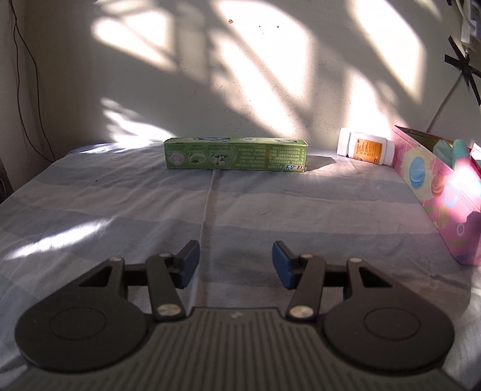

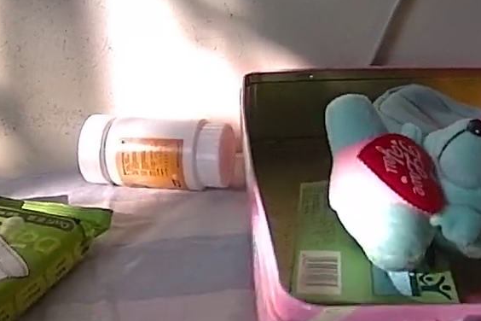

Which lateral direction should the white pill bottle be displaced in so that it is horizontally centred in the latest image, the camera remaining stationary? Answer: Right
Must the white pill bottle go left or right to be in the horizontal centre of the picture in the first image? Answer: Left
